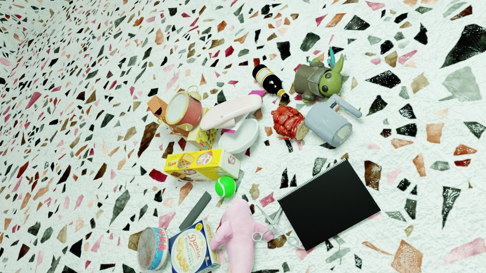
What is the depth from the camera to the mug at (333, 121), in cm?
95.6
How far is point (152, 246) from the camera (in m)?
1.068
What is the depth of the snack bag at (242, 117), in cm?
117.0
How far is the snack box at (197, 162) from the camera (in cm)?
112.0
